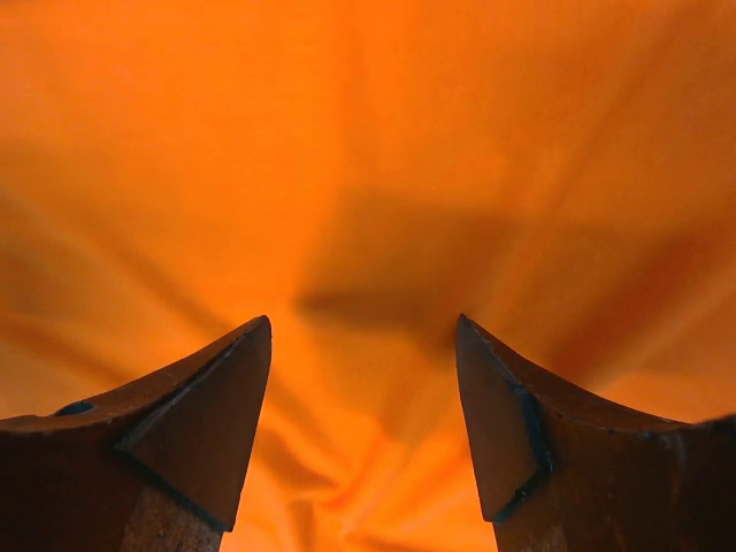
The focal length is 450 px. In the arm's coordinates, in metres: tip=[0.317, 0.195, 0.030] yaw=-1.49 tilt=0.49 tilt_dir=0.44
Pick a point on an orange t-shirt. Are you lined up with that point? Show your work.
Orange t-shirt: pixel (380, 138)
Going straight down, the gripper lands at: (370, 309)
Error right in the picture ≈ 0.005 m
Error up in the picture ≈ 0.059 m
Picture right, in the arm's axes = (cos(yaw), sin(yaw)) = (cos(-1.49), sin(-1.49)) = (0.081, -0.997)
Picture up, in the arm's axes = (-sin(yaw), cos(yaw)) = (0.997, 0.081)
Move = error right × picture right + error up × picture up = 0.005 × (0.081, -0.997) + 0.059 × (0.997, 0.081) = (0.059, 0.000) m
New position = tip + move = (0.317, 0.195) + (0.059, 0.000) = (0.376, 0.195) m
Length of the move = √(0.059² + 0.000²) = 0.059 m
Lined up (within 0.02 m)? 0.059 ≥ 0.02, so no
